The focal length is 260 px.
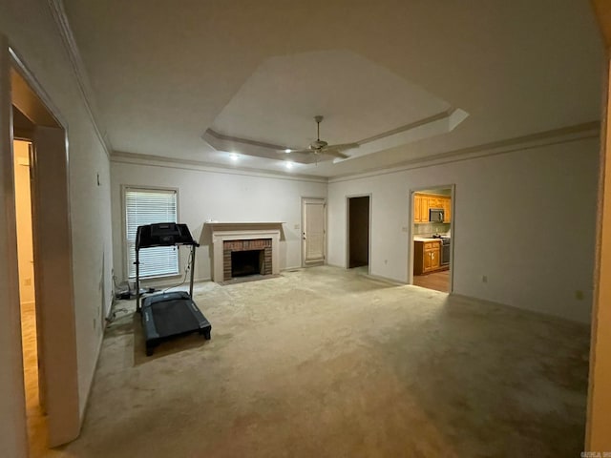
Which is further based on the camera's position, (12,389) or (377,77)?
(377,77)

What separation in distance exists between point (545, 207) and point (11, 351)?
5334 millimetres

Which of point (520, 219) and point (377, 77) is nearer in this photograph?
point (377, 77)

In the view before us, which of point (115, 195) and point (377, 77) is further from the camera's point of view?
point (115, 195)

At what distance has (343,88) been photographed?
9.22ft

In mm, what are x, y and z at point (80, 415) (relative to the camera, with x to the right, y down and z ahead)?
(-1538, 1277, 1801)

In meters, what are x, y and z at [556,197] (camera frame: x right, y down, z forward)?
(3.49, -0.43, 3.67)

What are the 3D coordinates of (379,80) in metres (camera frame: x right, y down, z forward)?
(0.75, -1.50, 2.66)

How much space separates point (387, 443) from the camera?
169 centimetres

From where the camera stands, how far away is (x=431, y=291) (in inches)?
201

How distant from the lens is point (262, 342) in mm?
3045

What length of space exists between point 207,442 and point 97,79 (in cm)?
306

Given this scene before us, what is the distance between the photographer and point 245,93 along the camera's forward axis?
2.93m

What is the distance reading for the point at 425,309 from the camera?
410 cm

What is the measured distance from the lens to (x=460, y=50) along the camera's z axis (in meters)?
1.93

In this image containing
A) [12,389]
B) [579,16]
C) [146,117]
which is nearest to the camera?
[12,389]

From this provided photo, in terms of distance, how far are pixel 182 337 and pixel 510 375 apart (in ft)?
11.2

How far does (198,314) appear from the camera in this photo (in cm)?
342

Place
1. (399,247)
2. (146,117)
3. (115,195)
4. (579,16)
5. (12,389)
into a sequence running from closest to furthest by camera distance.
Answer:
(12,389), (579,16), (146,117), (115,195), (399,247)

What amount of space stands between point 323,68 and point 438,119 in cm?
213

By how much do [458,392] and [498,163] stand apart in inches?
143

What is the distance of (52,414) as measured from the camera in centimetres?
167

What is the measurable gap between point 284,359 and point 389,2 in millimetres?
2950
